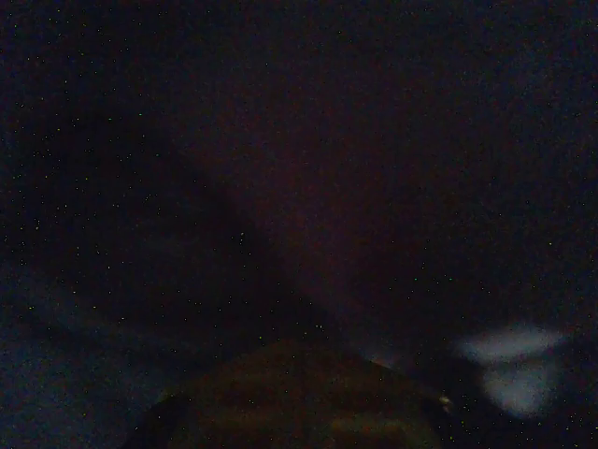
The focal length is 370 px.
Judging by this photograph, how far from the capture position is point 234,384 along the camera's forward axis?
0.070 m

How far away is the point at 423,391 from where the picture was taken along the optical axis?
0.068 m

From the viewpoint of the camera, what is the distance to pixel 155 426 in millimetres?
56

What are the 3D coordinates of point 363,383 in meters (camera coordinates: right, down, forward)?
(0.013, 0.031, 0.072)

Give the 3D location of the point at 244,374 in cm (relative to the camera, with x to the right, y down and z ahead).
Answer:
(-1.0, 3.0, 7.3)

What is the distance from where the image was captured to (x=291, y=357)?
0.079 metres

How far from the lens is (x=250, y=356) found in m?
0.080

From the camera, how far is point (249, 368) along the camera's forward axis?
0.075m

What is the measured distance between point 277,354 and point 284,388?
1.4cm

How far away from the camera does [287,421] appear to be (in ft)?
0.190

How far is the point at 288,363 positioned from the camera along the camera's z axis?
76 mm

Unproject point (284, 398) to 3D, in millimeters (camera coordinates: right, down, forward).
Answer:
(-2, 30, 64)

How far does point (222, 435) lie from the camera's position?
0.195 feet
